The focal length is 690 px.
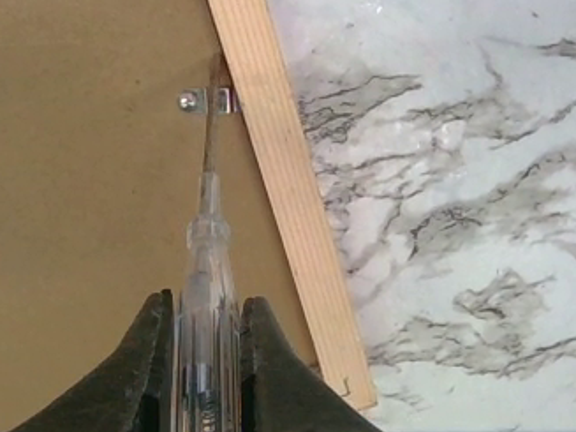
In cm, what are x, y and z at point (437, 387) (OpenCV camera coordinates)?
(5.6, 6.4, 26.1)

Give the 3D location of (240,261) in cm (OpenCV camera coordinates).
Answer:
(-1.6, 1.5, 22.9)

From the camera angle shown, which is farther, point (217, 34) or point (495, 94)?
point (495, 94)

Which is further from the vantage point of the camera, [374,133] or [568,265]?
[568,265]

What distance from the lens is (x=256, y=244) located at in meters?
0.228

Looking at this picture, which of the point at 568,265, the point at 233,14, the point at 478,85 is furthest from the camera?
the point at 568,265

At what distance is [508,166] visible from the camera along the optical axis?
0.236 m

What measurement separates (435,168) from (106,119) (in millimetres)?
108

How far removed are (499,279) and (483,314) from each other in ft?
0.047

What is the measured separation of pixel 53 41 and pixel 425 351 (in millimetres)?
165

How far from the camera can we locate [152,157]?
21.2 centimetres

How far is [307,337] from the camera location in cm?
24.0

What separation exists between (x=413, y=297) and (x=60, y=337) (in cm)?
12.2

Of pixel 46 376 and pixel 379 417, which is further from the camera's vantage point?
pixel 379 417

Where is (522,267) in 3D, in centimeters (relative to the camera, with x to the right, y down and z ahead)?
(8.3, 1.8, 24.9)

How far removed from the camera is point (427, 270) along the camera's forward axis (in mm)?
244

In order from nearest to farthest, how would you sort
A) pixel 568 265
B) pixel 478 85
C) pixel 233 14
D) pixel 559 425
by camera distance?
pixel 233 14, pixel 478 85, pixel 568 265, pixel 559 425

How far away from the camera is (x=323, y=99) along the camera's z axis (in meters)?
0.220

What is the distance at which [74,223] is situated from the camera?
0.703ft

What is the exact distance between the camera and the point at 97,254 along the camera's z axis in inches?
8.63

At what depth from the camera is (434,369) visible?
0.847ft

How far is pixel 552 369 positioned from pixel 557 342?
0.011 metres

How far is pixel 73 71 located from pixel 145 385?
0.131 m
